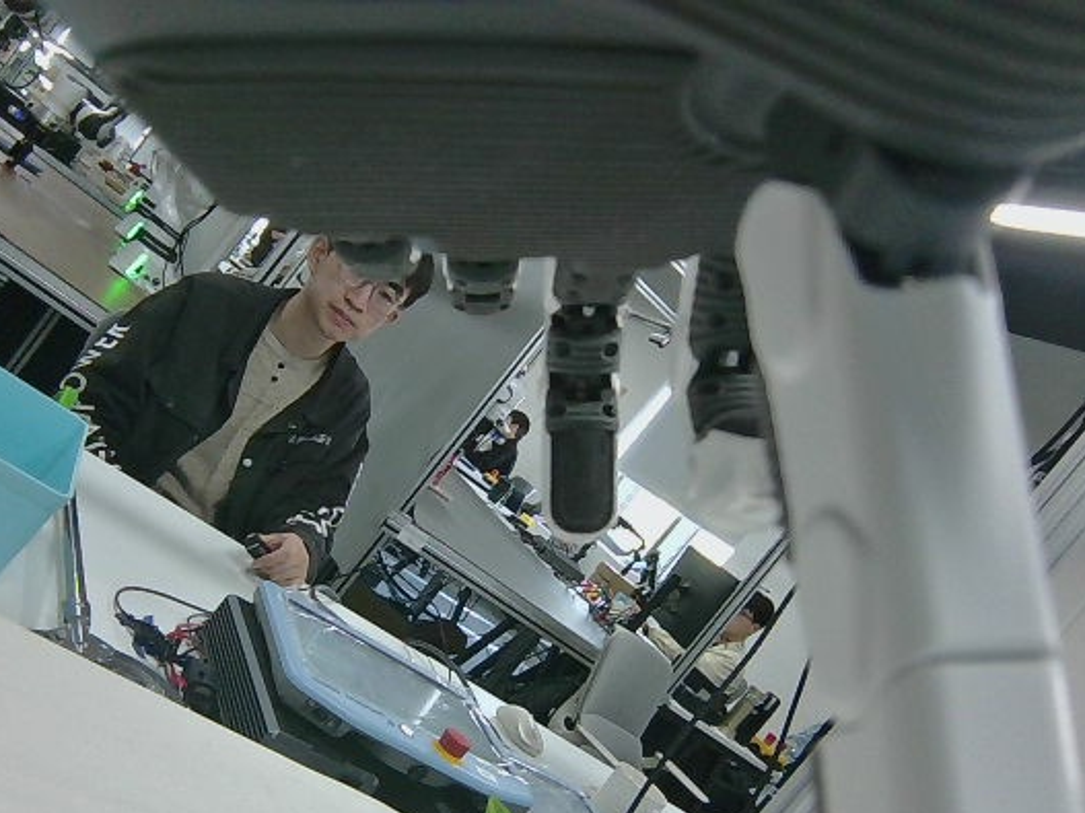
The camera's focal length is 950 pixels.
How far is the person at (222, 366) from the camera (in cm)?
160.8
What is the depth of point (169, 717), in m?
0.625
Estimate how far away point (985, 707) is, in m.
0.072
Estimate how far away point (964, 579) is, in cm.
7.2
